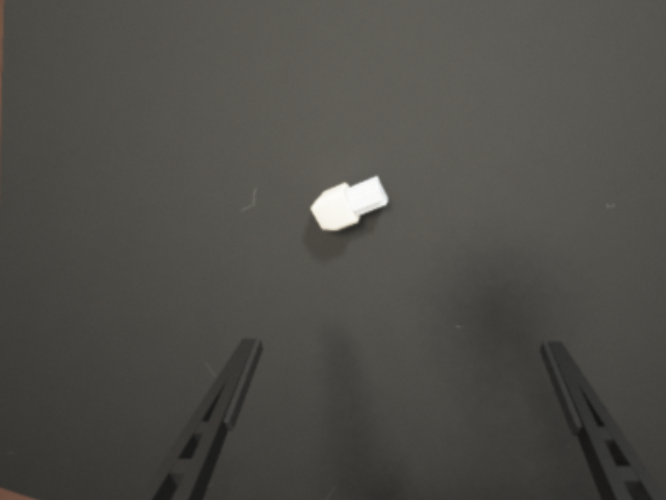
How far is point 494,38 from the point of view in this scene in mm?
139

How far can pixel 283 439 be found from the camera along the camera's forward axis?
0.917 ft

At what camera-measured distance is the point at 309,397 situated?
0.835ft

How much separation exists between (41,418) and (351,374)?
230 mm

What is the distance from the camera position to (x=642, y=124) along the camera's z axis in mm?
141

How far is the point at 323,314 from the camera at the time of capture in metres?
0.221

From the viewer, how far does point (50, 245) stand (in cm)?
23.4

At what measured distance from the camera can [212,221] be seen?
0.206m

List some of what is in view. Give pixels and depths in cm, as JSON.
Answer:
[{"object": "plug", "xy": [347, 204], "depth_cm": 17.1}]

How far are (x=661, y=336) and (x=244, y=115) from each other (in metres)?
0.236

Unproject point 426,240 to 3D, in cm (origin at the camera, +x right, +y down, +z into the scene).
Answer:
(4.8, -0.4, 18.6)

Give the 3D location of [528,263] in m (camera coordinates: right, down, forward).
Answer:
(0.098, 0.007, 0.180)

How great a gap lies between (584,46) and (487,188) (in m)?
0.066

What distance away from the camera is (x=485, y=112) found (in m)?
0.152
